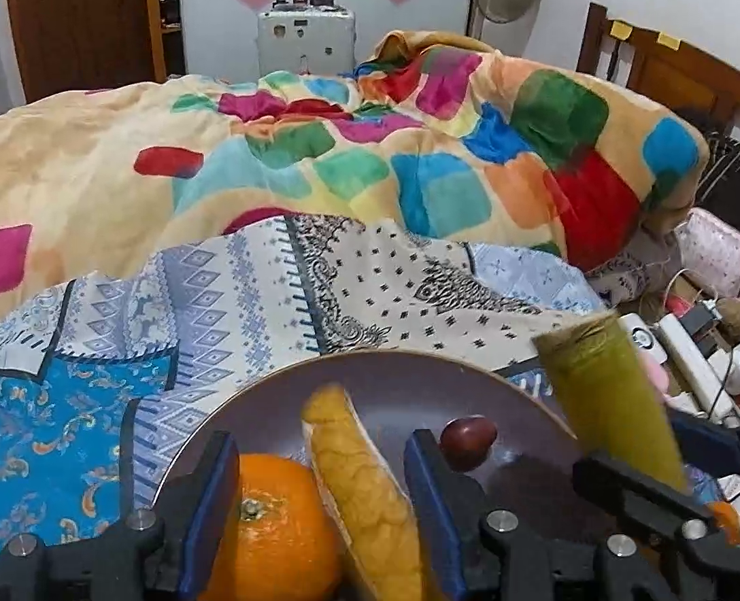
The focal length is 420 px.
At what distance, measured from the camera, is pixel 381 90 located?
865 mm

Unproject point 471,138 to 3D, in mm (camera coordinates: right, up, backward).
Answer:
(169, 265, -636)

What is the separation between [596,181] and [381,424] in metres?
0.480

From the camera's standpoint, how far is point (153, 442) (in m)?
0.172

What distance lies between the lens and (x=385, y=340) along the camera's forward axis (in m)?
0.300

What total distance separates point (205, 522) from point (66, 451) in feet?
0.476

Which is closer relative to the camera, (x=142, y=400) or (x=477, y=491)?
(x=477, y=491)

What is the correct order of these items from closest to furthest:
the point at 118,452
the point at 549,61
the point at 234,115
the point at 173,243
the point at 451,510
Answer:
the point at 451,510, the point at 118,452, the point at 173,243, the point at 234,115, the point at 549,61

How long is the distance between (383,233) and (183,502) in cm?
32.3

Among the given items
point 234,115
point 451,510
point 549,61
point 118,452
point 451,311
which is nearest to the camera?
point 451,510

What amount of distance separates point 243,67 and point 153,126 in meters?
1.343

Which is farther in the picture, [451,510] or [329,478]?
[329,478]

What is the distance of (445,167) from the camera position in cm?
49.6

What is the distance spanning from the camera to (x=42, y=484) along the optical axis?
142 millimetres

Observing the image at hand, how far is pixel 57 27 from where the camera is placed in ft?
4.742

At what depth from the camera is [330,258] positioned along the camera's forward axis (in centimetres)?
33.0

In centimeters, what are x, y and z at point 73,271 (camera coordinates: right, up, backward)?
(-27.3, 3.3, -31.8)

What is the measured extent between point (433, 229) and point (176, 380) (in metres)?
0.302

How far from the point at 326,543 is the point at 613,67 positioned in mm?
1647

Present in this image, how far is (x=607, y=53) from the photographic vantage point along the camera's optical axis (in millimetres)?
1138

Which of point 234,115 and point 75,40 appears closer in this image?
point 234,115

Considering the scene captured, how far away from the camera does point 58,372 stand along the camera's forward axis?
0.259m

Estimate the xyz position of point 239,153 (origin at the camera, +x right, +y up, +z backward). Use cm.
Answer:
(-14.1, 16.6, -42.7)
